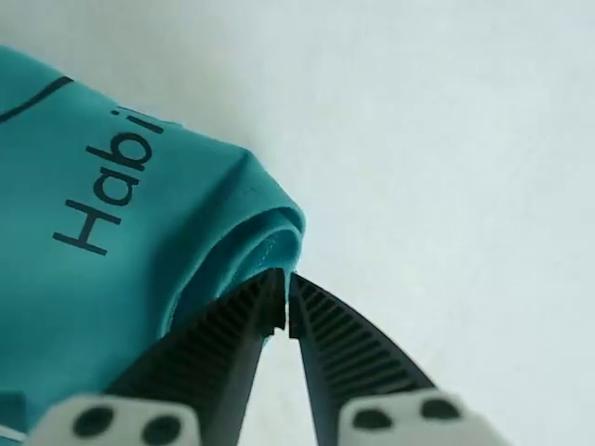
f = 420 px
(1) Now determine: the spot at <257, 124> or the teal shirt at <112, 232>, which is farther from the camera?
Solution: The spot at <257, 124>.
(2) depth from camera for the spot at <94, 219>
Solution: 14.2 cm.
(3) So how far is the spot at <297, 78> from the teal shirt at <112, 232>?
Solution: 9.2 cm.
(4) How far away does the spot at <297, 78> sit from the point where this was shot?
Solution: 16.9 cm.
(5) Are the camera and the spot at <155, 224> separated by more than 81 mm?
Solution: Yes.
